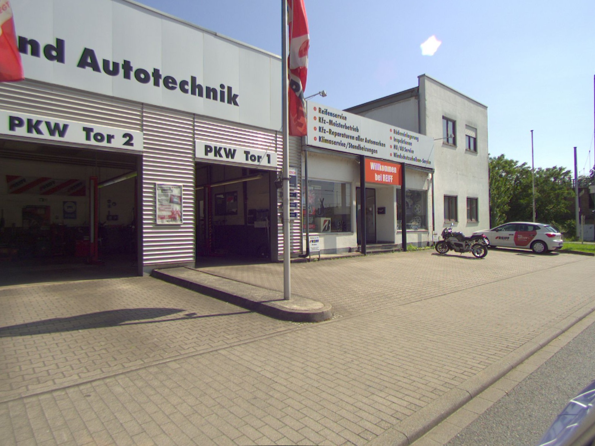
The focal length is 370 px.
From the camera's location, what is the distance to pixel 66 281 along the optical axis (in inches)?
333

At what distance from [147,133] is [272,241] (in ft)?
17.0

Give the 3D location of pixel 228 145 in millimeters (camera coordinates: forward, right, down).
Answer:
(10981, -2065, -2239)

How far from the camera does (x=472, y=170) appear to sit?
22769 mm

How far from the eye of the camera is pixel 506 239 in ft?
62.4

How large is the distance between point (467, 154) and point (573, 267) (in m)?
11.1

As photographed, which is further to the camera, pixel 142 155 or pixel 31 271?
pixel 31 271

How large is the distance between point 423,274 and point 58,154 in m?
15.3

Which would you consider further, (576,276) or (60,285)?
(576,276)

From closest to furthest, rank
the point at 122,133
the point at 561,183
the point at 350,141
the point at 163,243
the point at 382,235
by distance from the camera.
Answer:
the point at 122,133
the point at 163,243
the point at 350,141
the point at 382,235
the point at 561,183

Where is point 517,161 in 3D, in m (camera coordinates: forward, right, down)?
(43.64, 25.45, -6.93)

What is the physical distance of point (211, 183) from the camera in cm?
1561

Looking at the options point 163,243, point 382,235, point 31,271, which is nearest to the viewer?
point 163,243

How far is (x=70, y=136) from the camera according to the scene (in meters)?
8.15

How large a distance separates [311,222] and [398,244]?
5104 millimetres

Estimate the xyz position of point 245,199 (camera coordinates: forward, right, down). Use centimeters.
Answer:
(1530, -217, -93)

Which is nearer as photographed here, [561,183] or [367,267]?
[367,267]

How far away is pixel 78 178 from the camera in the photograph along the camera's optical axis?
16342 millimetres

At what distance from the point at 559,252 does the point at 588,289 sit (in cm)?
1207

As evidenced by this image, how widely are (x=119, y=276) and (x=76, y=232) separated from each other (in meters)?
7.97

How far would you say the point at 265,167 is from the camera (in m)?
12.0

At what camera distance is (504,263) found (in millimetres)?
13348

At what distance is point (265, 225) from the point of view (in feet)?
45.6
